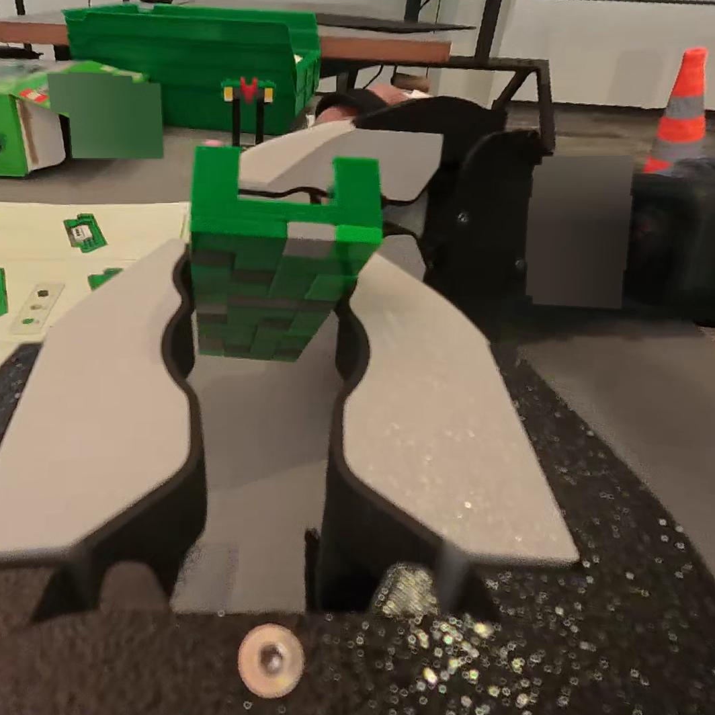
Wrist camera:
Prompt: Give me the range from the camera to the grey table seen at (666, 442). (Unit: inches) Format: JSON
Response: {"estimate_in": 10.9}

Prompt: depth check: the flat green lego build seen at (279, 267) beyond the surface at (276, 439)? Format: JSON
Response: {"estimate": false}

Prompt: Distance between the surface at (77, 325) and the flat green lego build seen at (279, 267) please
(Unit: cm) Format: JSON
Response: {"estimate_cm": 3.8}

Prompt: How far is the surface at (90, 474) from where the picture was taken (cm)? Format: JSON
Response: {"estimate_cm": 6.8}

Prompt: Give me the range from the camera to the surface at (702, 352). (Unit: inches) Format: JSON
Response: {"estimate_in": 13.6}

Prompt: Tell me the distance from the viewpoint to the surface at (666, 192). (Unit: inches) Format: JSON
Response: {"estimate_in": 7.4}

